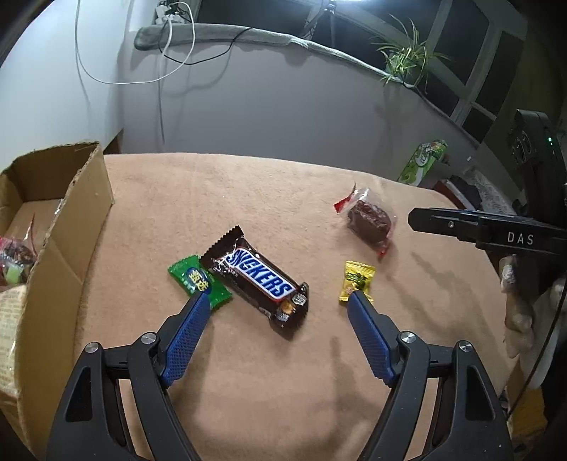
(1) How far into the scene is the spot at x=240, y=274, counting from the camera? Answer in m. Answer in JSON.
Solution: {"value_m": 0.142}
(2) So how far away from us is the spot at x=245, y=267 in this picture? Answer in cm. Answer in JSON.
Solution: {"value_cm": 14.5}
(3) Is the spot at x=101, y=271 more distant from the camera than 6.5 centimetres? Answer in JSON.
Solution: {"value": true}
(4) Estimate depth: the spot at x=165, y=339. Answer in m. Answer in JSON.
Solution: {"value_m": 0.071}
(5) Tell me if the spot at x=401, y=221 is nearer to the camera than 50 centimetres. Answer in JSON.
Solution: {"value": true}
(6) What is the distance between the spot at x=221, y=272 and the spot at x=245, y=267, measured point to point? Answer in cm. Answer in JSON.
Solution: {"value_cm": 1.7}
